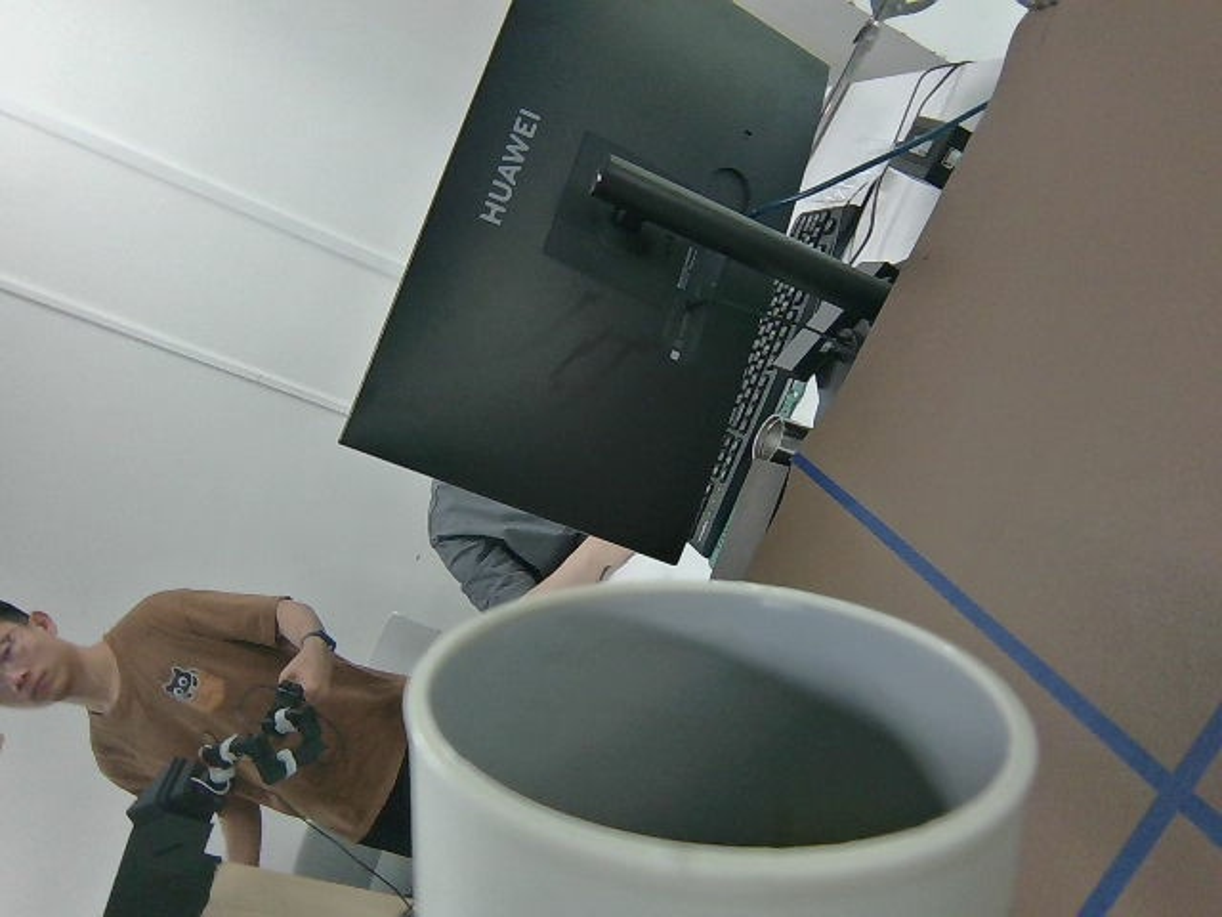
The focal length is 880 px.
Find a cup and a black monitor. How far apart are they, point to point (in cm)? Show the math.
Cup: at (638, 749), depth ≈ 17.3 cm
Black monitor: at (554, 373), depth ≈ 75.2 cm
Offset across the image ≈ 13.9 cm
Depth offset = 75.2 - 17.3 = 57.9 cm
Straight-line distance = sqrt(offset across the image^2 + depth offset^2) = sqrt(13.9^2 + 57.9^2) = 59.5 cm
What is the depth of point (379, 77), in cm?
228.1
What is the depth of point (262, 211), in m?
2.308
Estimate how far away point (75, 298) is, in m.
2.274
